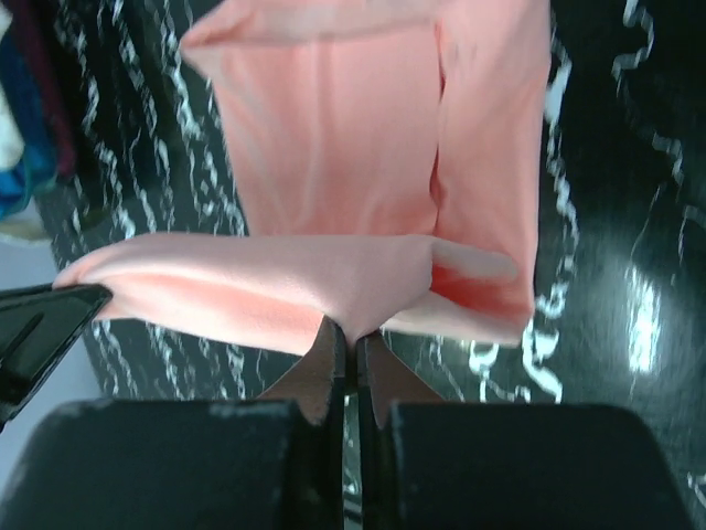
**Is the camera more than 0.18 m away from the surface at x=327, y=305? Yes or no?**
no

